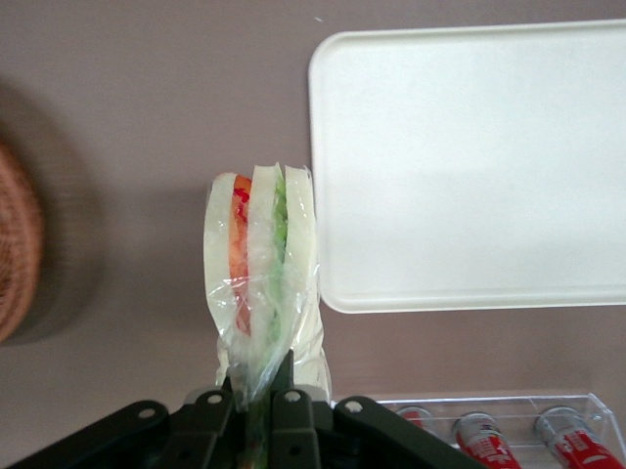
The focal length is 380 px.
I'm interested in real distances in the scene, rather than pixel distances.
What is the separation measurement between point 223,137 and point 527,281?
345 millimetres

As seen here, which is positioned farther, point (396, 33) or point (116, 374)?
point (116, 374)

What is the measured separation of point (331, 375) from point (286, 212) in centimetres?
32.1

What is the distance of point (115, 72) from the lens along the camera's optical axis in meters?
0.345

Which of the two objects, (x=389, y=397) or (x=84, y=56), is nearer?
(x=84, y=56)

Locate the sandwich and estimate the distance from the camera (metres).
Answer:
(261, 269), 0.149 metres

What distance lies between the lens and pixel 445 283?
400 mm

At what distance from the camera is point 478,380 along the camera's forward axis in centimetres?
43.7

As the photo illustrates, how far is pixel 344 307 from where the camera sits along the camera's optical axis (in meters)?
0.406

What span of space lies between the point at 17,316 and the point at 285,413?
0.368 m

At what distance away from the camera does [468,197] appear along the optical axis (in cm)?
37.3

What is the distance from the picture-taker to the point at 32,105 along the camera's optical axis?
354mm

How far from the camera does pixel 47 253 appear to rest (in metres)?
0.395

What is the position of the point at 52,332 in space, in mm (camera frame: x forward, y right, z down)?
(423, -296, 105)

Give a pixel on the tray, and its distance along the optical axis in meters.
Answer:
(470, 167), 0.365 meters

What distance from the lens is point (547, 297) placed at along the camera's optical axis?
0.402m

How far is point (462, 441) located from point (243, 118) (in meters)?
0.427

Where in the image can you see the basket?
(15, 253)

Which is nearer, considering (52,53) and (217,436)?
(217,436)

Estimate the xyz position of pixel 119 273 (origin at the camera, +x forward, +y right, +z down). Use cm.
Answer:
(40.2, -20.8, 3.6)
